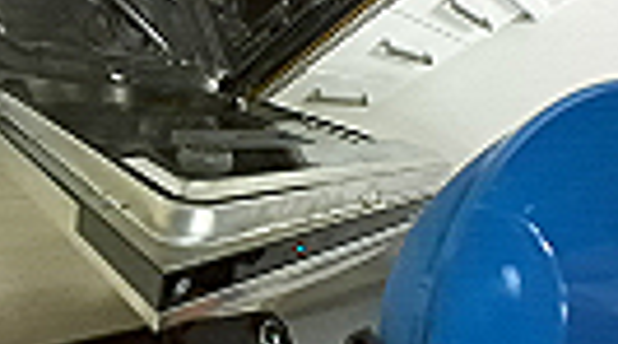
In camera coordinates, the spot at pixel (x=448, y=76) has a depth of 125.5 centimeters.
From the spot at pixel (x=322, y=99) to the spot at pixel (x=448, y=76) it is 39.0 centimeters.
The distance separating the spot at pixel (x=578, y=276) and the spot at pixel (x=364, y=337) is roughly 13.7 centimeters.
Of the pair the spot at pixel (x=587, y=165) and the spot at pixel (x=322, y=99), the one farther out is the spot at pixel (x=322, y=99).
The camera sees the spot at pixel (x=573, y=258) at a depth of 20.7 centimeters.
